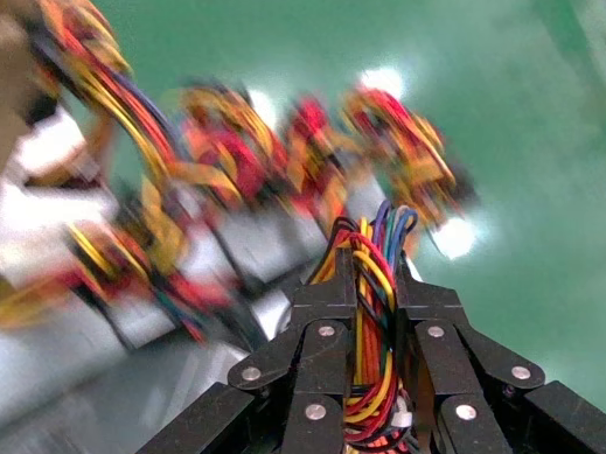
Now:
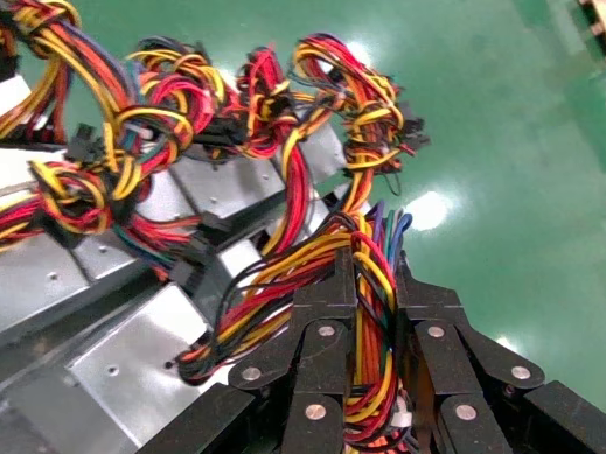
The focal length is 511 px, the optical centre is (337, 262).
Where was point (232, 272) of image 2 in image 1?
[268, 332]
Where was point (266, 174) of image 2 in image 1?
[308, 228]
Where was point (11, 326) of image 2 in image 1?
[40, 393]
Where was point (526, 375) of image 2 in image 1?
on the gripper
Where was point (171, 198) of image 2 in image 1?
[209, 254]
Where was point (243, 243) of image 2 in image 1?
[280, 301]
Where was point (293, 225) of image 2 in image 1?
hidden
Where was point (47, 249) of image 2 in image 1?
[81, 309]
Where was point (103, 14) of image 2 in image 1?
[146, 38]
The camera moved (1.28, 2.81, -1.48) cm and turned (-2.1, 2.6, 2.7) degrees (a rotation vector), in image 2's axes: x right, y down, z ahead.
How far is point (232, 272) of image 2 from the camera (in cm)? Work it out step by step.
Match in image 1: (268, 332)
Lens distortion: small
Corrected for the turn = (268, 332) rotated by (2.1, -2.6, -2.7) degrees = (248, 317)
Disparity in y = 317 - 272 = 45 px
Pixels from centre = 317 - 262 = 55 px
Depth = (focal length * move down - pixels from centre * move ahead) / disparity = (511 * 2.81 - 55 * (-1.48)) / 45 = (1435.91 - (-81.4)) / 45 = 1517.31 / 45 = 33.7 cm
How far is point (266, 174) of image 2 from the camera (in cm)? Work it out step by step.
Match in image 1: (308, 228)
Lens distortion: small
Corrected for the turn = (308, 228) rotated by (2.1, -2.6, -2.7) degrees = (283, 211)
Disparity in y = 211 - 174 = 37 px
Pixels from centre = 211 - 262 = -51 px
Depth = (focal length * move down - pixels from centre * move ahead) / disparity = (511 * 2.81 - (-51) * (-1.48)) / 37 = (1435.91 - 75.48) / 37 = 1360.43 / 37 = 36.8 cm
